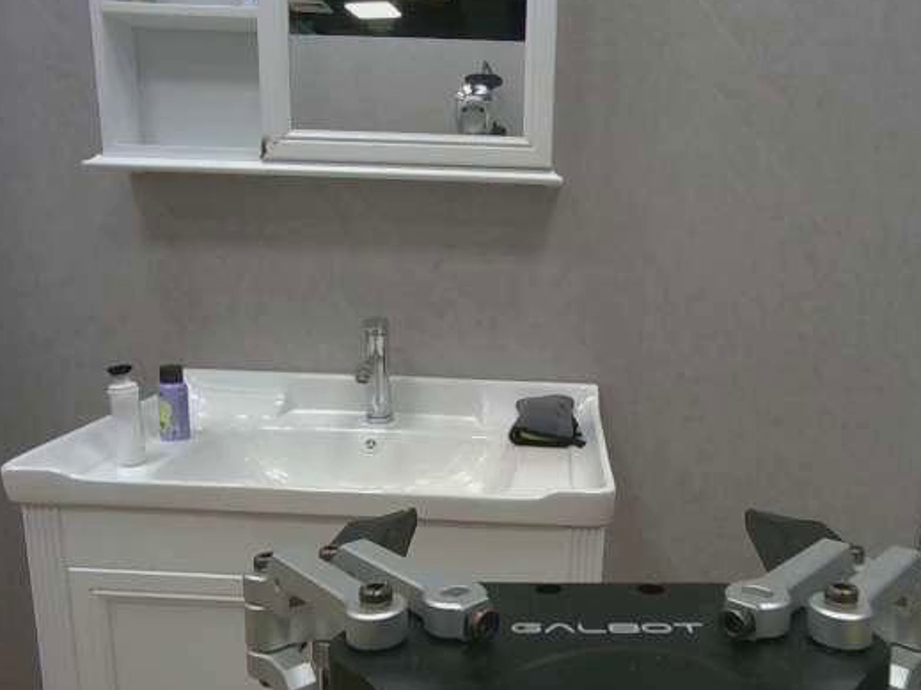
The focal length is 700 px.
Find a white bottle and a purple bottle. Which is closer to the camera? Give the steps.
White bottle: pixel (121, 392), depth ≈ 98.4 cm
Purple bottle: pixel (173, 389), depth ≈ 109.9 cm
Depths: 98.4 < 109.9
Closer to the camera: white bottle
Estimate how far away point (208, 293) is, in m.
1.302
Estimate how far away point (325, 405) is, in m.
1.308
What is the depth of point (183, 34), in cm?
120.6
